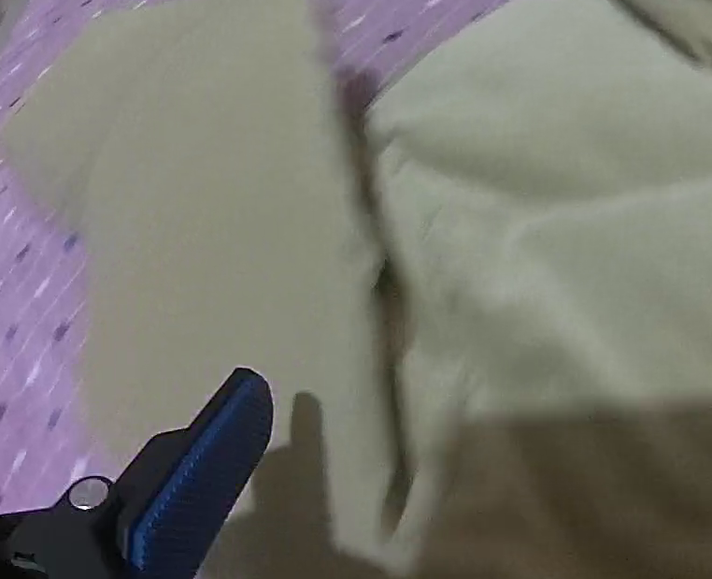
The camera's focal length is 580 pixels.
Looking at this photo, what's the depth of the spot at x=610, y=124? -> around 20.1 centimeters
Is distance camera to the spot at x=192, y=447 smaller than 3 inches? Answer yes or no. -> no
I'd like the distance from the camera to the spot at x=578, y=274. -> around 18.8 centimeters
